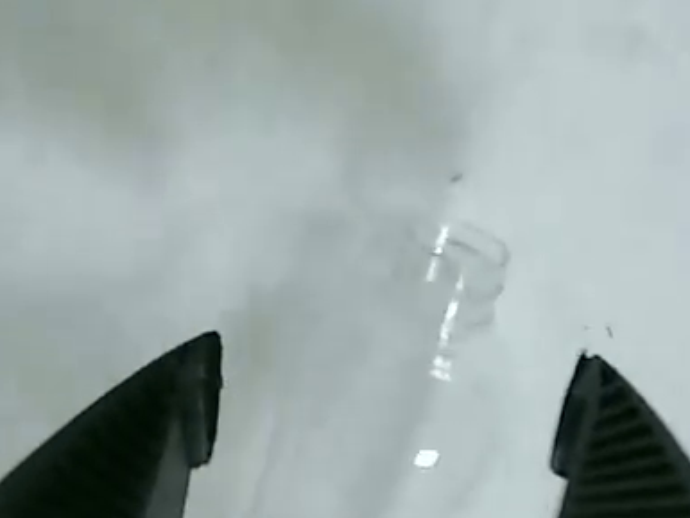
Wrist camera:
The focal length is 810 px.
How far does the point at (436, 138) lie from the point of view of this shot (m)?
I'd say 0.152 metres.
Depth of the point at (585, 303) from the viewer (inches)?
6.6 inches.
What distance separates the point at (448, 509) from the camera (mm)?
Somewhere near 186 millimetres.
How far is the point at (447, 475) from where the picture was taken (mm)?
Maybe 182 millimetres.
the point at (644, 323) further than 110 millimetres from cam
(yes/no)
yes
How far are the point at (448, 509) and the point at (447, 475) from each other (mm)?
My estimate is 10 millimetres.
